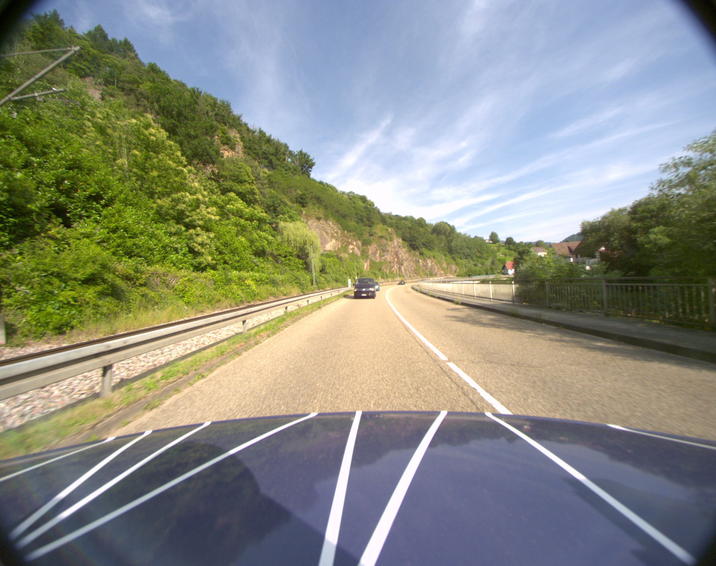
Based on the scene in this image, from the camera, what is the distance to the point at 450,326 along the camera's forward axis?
8.98 metres

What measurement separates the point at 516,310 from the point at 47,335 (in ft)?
54.6

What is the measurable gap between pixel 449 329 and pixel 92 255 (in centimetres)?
1328

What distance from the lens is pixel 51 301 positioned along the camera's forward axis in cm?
778

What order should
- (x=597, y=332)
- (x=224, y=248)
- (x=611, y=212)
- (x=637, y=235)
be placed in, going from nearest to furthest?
(x=597, y=332) → (x=224, y=248) → (x=637, y=235) → (x=611, y=212)

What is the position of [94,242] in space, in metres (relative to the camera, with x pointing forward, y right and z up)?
(11.55, -12.18, 1.99)

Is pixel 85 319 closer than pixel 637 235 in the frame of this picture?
Yes

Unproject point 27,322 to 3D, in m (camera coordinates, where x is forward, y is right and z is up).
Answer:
(7.19, -9.50, -1.04)

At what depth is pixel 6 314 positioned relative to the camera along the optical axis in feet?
23.1

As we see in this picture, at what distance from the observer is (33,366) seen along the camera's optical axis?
5.40 metres

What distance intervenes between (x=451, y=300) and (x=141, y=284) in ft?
58.3

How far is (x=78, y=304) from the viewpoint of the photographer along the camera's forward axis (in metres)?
8.38

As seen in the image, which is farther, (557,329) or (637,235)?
(637,235)

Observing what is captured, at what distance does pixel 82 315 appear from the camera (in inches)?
335

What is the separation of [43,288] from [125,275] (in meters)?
3.05

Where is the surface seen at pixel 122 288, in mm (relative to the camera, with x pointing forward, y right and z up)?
(10312, -9707, -89)

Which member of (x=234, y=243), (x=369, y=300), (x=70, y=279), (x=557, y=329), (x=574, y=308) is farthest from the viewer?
(x=234, y=243)

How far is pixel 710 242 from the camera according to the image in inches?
201

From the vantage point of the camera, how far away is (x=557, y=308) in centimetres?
1019

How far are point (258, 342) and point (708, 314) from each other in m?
11.6

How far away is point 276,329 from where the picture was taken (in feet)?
27.0

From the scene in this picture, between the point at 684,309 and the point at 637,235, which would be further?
the point at 637,235

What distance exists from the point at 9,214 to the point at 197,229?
49.8 feet
